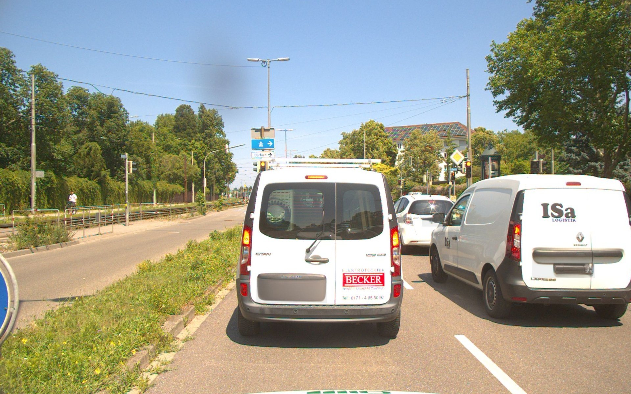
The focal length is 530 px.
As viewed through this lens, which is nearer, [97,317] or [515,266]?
[97,317]

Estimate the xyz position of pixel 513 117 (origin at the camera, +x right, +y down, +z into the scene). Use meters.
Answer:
(17.17, -6.49, 47.30)

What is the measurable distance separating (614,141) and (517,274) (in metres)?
39.0

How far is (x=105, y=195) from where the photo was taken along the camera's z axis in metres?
58.2

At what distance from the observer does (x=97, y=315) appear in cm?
570

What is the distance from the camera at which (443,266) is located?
9.26m

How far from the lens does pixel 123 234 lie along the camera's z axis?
72.1 ft

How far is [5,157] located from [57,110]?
530 cm

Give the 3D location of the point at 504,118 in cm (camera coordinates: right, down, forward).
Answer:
(1602, -630, 4617)

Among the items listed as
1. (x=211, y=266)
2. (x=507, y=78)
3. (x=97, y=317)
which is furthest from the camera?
(x=507, y=78)

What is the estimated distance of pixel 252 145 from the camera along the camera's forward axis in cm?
2706

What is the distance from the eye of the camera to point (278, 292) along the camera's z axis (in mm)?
5224

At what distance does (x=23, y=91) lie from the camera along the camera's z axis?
41.0 meters

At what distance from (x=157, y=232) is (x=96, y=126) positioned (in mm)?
47082

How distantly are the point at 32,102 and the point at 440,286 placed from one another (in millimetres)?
42285

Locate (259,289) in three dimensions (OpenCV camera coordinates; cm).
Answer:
(-61, 90, 527)

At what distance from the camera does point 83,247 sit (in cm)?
1657

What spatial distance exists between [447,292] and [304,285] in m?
4.04

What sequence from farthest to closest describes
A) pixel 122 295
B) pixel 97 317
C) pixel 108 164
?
pixel 108 164, pixel 122 295, pixel 97 317

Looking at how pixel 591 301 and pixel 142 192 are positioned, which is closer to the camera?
pixel 591 301

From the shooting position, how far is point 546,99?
37.7 meters

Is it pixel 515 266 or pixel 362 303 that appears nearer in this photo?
pixel 362 303

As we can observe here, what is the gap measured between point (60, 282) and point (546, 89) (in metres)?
37.1
